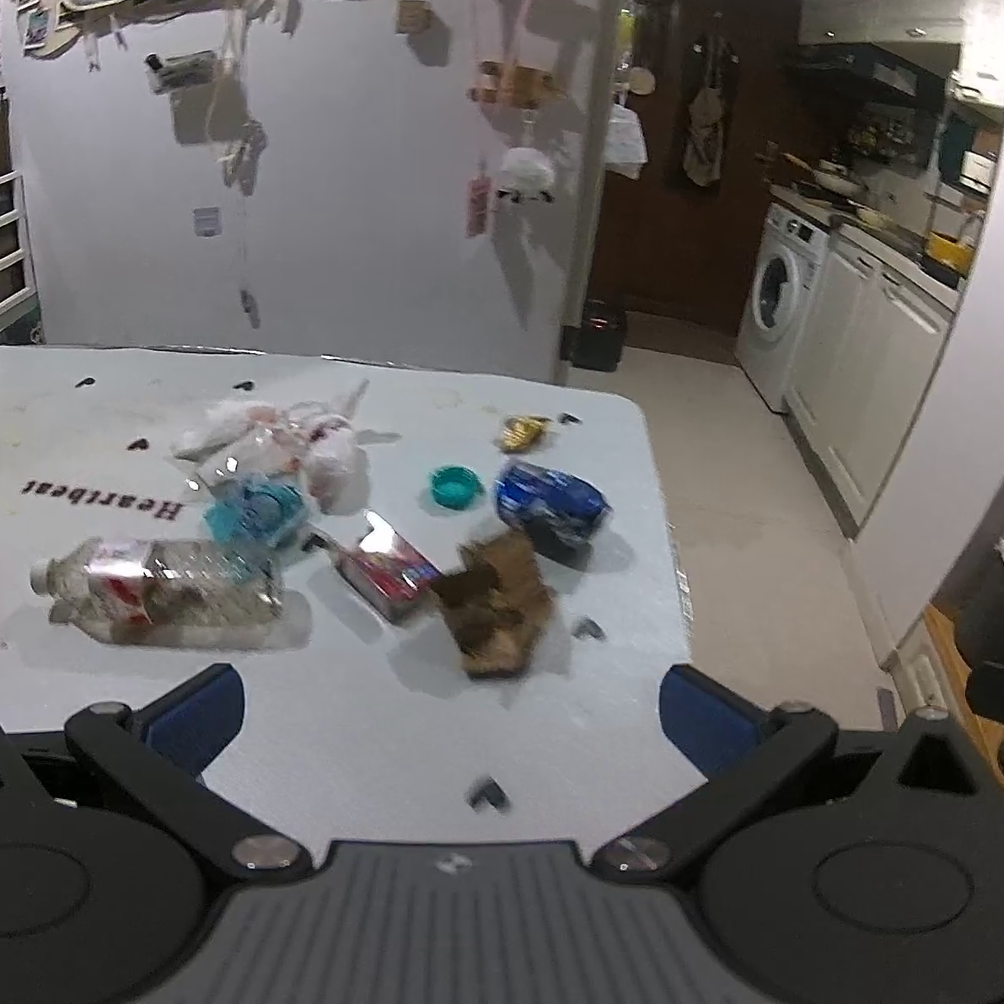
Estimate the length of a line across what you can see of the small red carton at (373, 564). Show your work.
Actual span ≈ 6.2 cm
Edges: (351, 587), (401, 536)
Span in pixels = √((401 − 351)² + (587 − 536)²) = 71 px
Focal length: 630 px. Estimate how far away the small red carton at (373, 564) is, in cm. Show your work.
Depth = focal length × actual span ÷ span in pixels = 630 × 6.2 ÷ 71 = 55.0 cm
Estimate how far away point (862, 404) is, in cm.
170.9
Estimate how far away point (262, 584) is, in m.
0.46
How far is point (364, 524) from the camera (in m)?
0.59
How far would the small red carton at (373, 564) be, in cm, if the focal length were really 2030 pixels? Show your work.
Depth = focal length × actual span ÷ span in pixels = 2030 × 6.2 ÷ 71 = 177.3 cm
